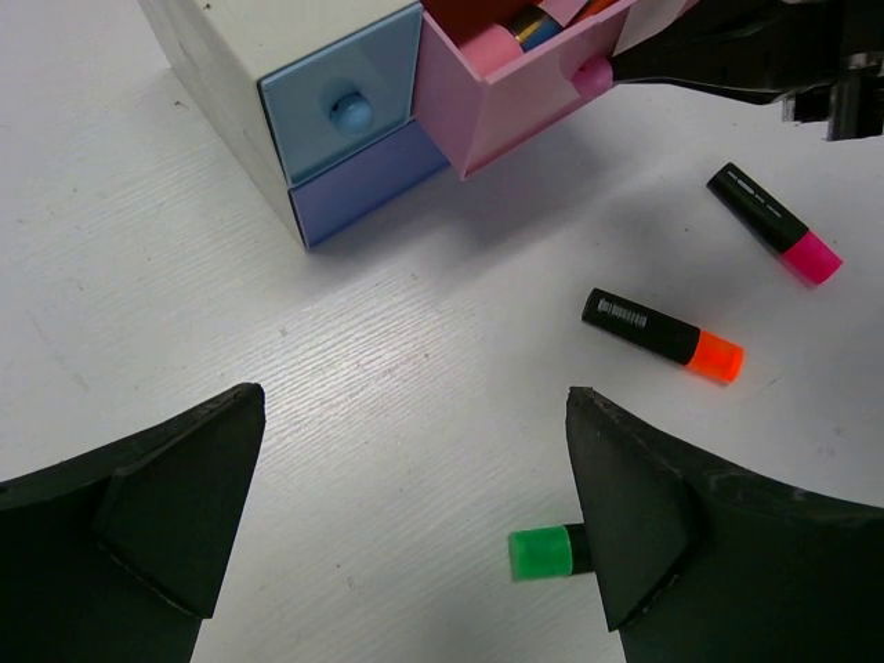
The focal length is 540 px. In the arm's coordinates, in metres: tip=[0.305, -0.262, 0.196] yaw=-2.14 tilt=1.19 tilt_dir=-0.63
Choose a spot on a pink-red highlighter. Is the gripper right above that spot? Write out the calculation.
Pink-red highlighter: pixel (768, 220)
Going straight down, the gripper lands at: (383, 454)
Gap right in the picture ≈ 0.263 m
Gap up in the picture ≈ 0.161 m
Picture right, in the arm's axes = (cos(yaw), sin(yaw)) = (cos(-2.14), sin(-2.14)) = (-0.539, -0.842)
Picture up, in the arm's axes = (-sin(yaw), cos(yaw)) = (0.842, -0.539)
Move = gap right × picture right + gap up × picture up = 0.263 × (-0.539, -0.842) + 0.161 × (0.842, -0.539) = (-0.006, -0.308) m
Goal = tip + move = (0.305, -0.262) + (-0.006, -0.308) = (0.299, -0.570) m
Distance to move = √((-0.006)² + (-0.308)²) = 0.308 m
Lined up (within 0.02 m)? 0.308 ≥ 0.02, so no
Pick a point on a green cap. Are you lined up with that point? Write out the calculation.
Green cap: pixel (539, 551)
Going straight down, the gripper lands at: (383, 454)
Gap right in the picture ≈ 0.087 m
Gap up in the picture ≈ -0.055 m
Picture right, in the arm's axes = (cos(yaw), sin(yaw)) = (cos(-2.14), sin(-2.14)) = (-0.539, -0.842)
Picture up, in the arm's axes = (-sin(yaw), cos(yaw)) = (0.842, -0.539)
Move = gap right × picture right + gap up × picture up = 0.087 × (-0.539, -0.842) + (-0.055) × (0.842, -0.539) = (-0.093, -0.044) m
Goal = tip + move = (0.305, -0.262) + (-0.093, -0.044) = (0.212, -0.306) m
Distance to move = √((-0.093)² + (-0.044)²) = 0.103 m
Lined up (within 0.02 m)? 0.103 ≥ 0.02, so no
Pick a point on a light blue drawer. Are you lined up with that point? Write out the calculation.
Light blue drawer: pixel (333, 102)
Going straight down, the gripper lands at: (383, 454)
Gap right in the picture ≈ -0.031 m
Gap up in the picture ≈ 0.134 m
Picture right, in the arm's axes = (cos(yaw), sin(yaw)) = (cos(-2.14), sin(-2.14)) = (-0.539, -0.842)
Picture up, in the arm's axes = (-sin(yaw), cos(yaw)) = (0.842, -0.539)
Move = gap right × picture right + gap up × picture up = -0.031 × (-0.539, -0.842) + 0.134 × (0.842, -0.539) = (0.130, -0.046) m
Goal = tip + move = (0.305, -0.262) + (0.130, -0.046) = (0.435, -0.308) m
Distance to move = √(0.130² + (-0.046)²) = 0.138 m
Lined up (within 0.02 m)? 0.138 ≥ 0.02, so no
